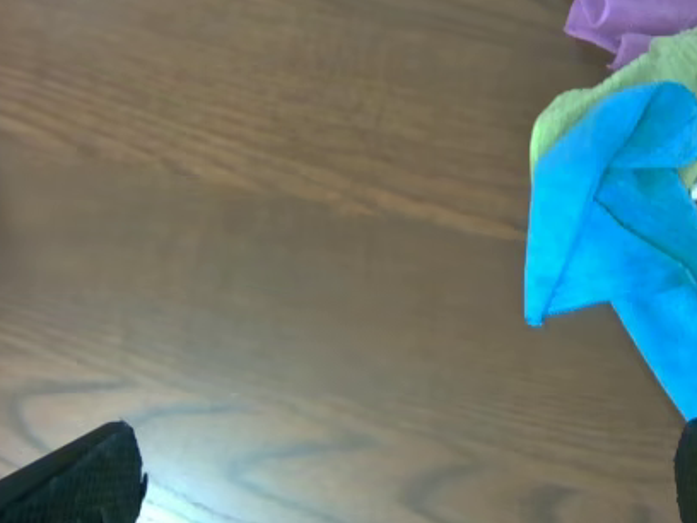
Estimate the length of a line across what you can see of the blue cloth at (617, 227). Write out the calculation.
Real size: about 23.0 cm
Edges: (584, 118), (671, 399)
Size in pixels = sqrt((671 - 584)^2 + (399 - 118)^2) = 294 px
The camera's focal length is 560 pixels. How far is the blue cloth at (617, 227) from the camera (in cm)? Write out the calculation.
Distance from the camera = focal length * real size / size in pixels = 560 * 23.0 / 294 = 43.8 cm
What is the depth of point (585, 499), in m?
0.416
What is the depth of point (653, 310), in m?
0.433
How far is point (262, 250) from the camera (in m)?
0.472
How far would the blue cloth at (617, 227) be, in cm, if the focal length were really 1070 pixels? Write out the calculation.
Distance from the camera = focal length * real size / size in pixels = 1070 * 23.0 / 294 = 83.7 cm
